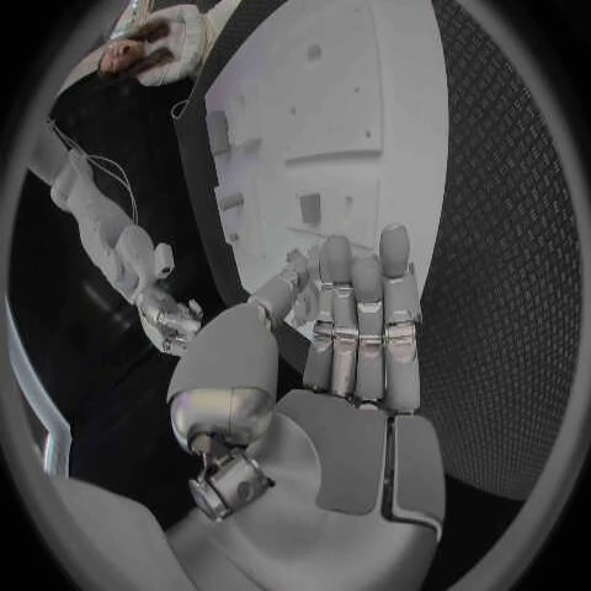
Question: Could you estimate how far pixel (392,123) is from the camera? A rough figure will do.
Answer: Maybe 9 cm.

Question: Could you estimate how far pixel (368,123) is from the camera? A rough figure will do.
Answer: Maybe 9 cm.

Question: Could you estimate how far pixel (352,131) is from the camera? A rough figure will do.
Answer: Maybe 10 cm.

Question: Could you estimate how far pixel (296,134) is from the camera? A rough figure will do.
Answer: Maybe 14 cm.

Question: Could you estimate how far pixel (313,113) is from the camera? A rough figure will do.
Answer: Maybe 12 cm.

Question: Could you estimate how far pixel (213,262) is from the camera? A rough figure will do.
Answer: Maybe 60 cm.

